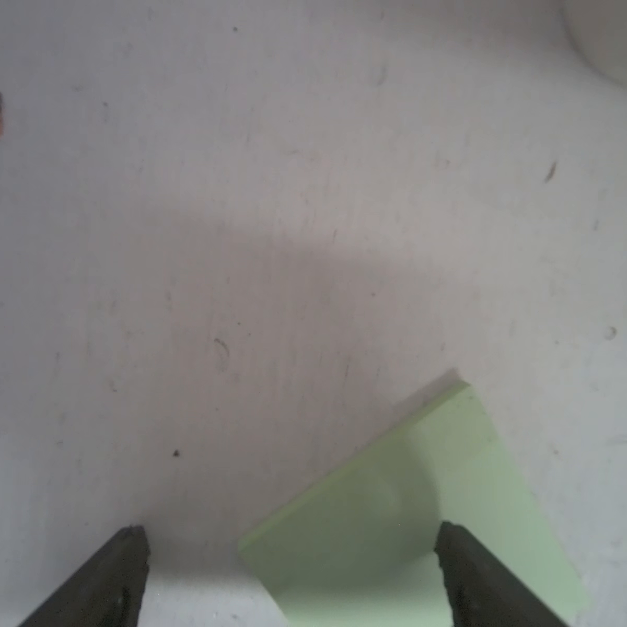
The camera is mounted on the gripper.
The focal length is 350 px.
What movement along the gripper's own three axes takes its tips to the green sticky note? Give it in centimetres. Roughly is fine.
Right 2 centimetres, down 1 centimetre, back 0 centimetres
